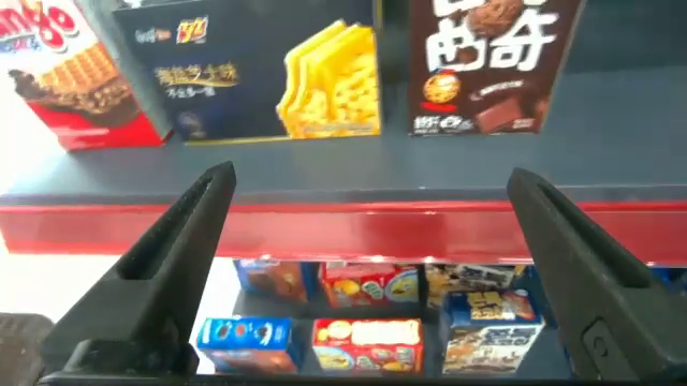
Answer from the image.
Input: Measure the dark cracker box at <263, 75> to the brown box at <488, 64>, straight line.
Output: Best guess: 14.2 centimetres.
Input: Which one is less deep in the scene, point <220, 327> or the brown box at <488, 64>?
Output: That's the brown box at <488, 64>.
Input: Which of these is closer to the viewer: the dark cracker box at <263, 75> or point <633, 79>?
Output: Should be the dark cracker box at <263, 75>.
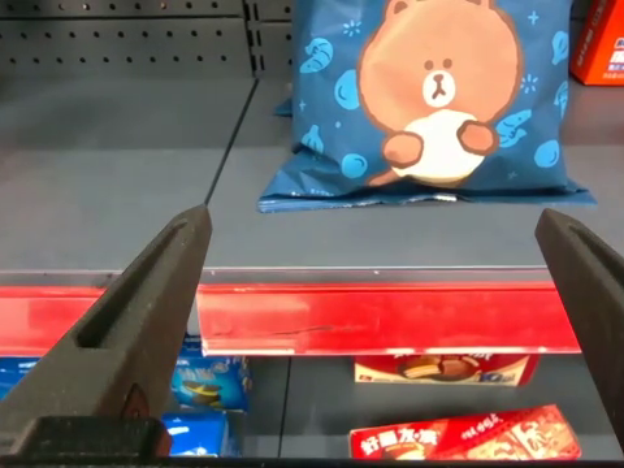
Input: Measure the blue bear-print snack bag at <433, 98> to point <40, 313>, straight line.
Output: Best guess: 25.8 centimetres.
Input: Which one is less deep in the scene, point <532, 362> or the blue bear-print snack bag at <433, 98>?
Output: That's the blue bear-print snack bag at <433, 98>.
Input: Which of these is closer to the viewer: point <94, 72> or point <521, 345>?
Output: Should be point <521, 345>.
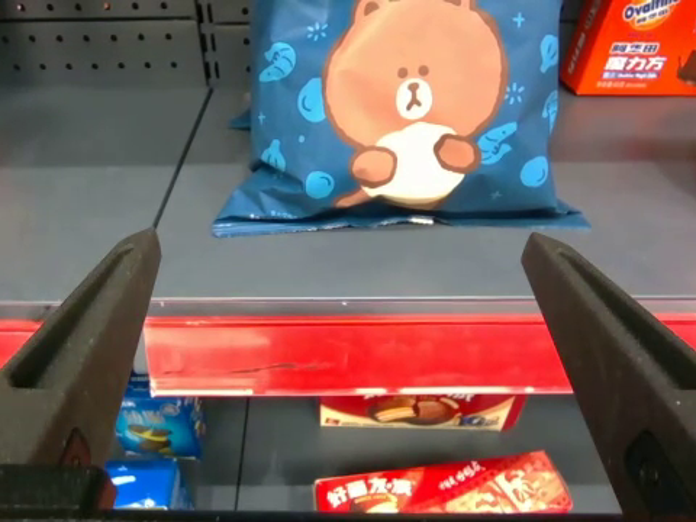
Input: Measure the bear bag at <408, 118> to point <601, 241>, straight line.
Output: Best guess: 12.8 centimetres.
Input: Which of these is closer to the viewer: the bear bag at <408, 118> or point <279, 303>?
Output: Should be point <279, 303>.
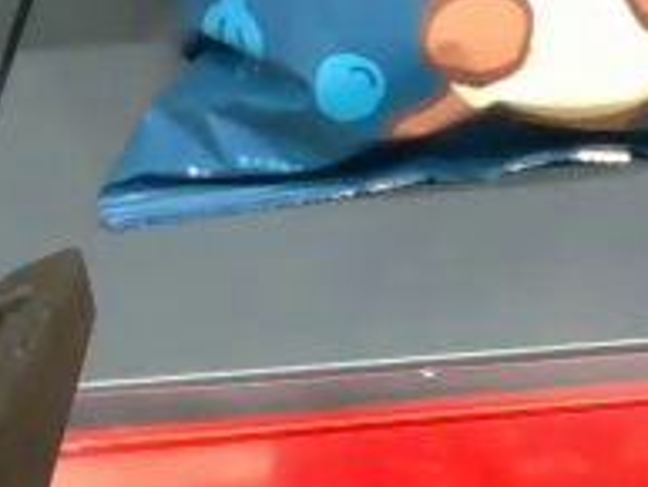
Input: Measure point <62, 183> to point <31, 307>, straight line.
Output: Best guess: 17.6 centimetres.
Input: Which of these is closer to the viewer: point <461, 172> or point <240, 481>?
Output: Should be point <240, 481>.
